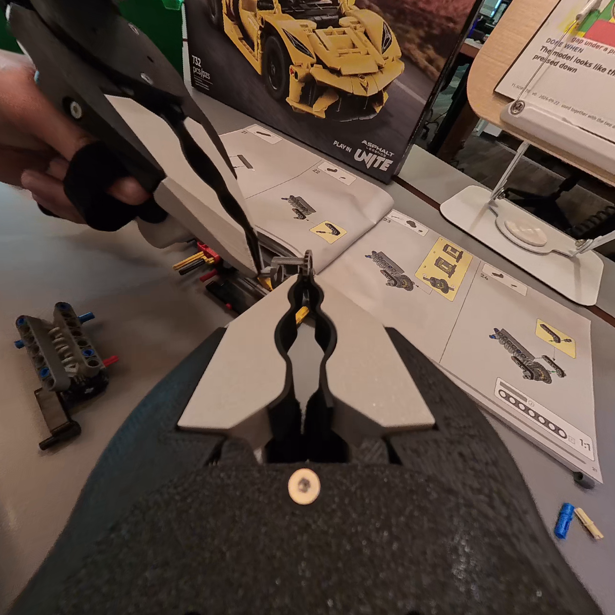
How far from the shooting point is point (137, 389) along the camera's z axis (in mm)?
168

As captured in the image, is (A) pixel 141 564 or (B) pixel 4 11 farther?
(B) pixel 4 11

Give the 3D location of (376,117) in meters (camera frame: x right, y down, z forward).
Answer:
(0.093, -0.255, 0.349)

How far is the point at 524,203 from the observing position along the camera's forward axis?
72.63 inches

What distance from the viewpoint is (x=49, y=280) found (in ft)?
0.650

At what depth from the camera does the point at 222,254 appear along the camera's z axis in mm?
146

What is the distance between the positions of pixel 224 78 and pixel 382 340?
0.522 m

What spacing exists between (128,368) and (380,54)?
1.372 feet

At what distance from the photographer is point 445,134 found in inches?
53.46

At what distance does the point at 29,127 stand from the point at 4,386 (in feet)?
0.465

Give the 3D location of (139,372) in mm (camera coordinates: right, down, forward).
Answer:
(-111, 42, 174)

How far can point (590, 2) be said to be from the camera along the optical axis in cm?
22.6

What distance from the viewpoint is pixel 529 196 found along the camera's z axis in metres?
1.860

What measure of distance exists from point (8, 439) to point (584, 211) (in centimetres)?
328.7

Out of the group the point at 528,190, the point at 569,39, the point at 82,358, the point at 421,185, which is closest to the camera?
the point at 82,358

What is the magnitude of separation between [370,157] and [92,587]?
1.480 feet

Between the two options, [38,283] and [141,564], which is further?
[38,283]

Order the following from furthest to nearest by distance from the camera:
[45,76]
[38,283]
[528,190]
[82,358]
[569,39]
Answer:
[528,190] → [569,39] → [38,283] → [82,358] → [45,76]

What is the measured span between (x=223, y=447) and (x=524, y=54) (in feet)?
1.388

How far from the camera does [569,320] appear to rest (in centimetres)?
29.2

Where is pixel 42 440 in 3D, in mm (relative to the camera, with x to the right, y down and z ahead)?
(-144, 72, 144)

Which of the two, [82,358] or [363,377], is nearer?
[363,377]

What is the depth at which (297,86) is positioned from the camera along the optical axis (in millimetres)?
372
